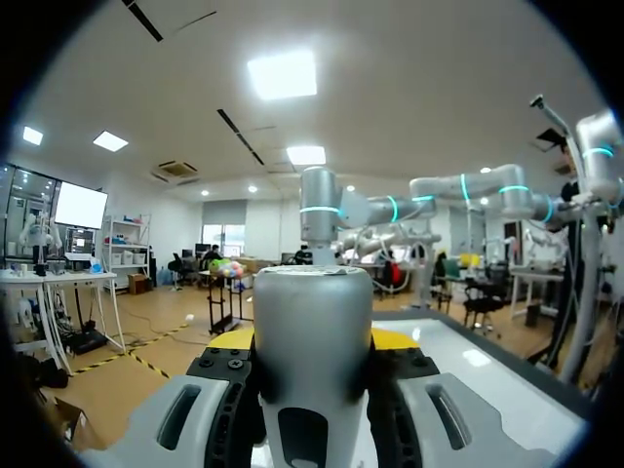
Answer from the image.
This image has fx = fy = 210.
Estimate, in the real 3D scene, the distance from the spot at pixel (158, 219) to the spot at pixel (346, 222).
Answer: about 5.27 m
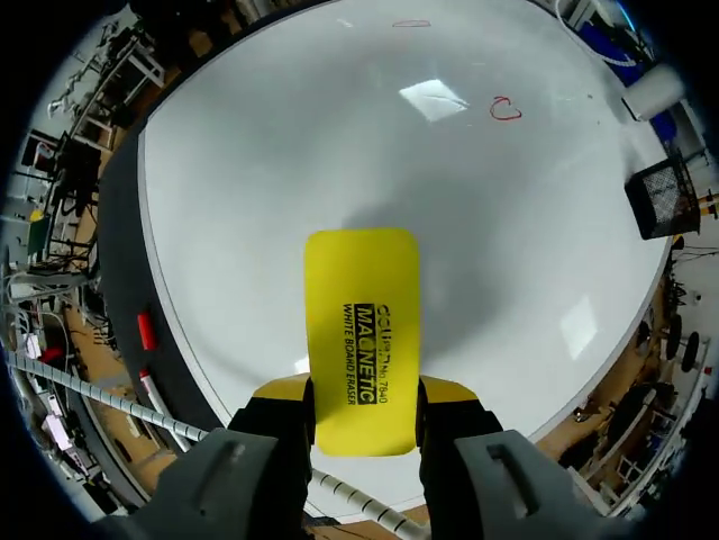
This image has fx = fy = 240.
Estimate, in the real 3D scene, the distance from the spot at pixel (256, 303) to the spot at pixel (210, 321).
Answer: about 0.05 m
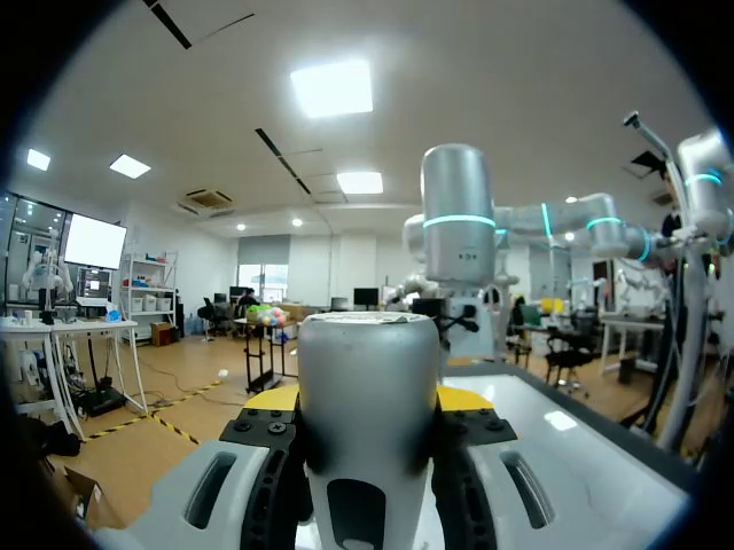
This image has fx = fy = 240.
Estimate, in the real 3D scene, the distance from the spot at pixel (382, 418) to the spot at pixel (521, 150).
Answer: about 3.03 m
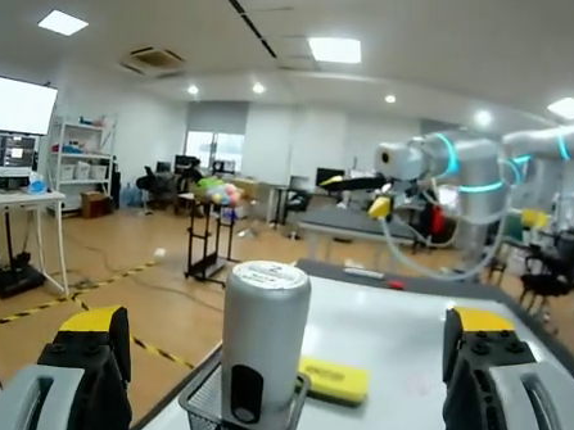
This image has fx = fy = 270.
Estimate, in the real 3D scene, the distance from the spot at pixel (157, 207) to the spot at pixel (226, 198).
Answer: about 3.66 m
